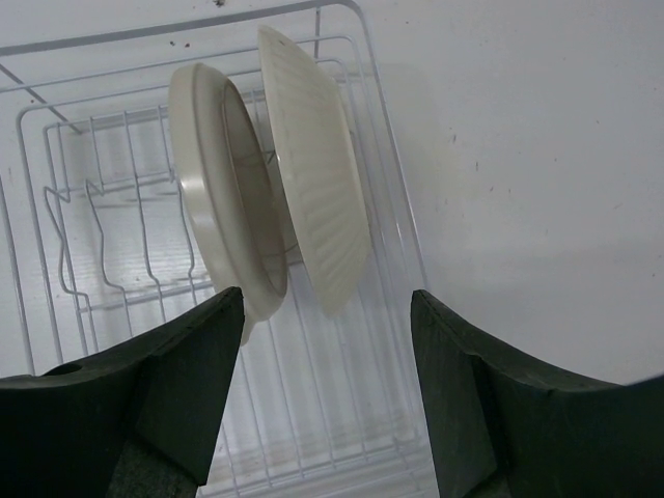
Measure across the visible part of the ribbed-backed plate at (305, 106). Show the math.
Real size ~ 15.8 cm
Opposite edges: (291, 41), (346, 299)
Size in pixels = sqrt((346 - 291)**2 + (299 - 41)**2) = 264 px
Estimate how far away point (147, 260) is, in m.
0.386
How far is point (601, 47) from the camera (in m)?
0.452
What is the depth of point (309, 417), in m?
0.392
